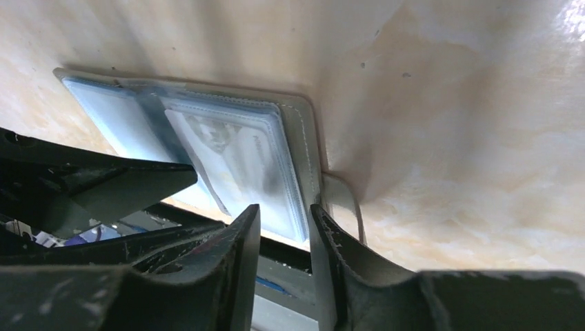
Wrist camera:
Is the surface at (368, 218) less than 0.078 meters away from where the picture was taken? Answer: no
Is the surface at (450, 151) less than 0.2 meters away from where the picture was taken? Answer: yes
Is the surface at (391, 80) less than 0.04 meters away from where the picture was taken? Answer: no
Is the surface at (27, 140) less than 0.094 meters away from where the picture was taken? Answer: no
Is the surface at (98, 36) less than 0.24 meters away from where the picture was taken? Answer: yes
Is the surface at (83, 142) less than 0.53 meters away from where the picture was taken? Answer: yes
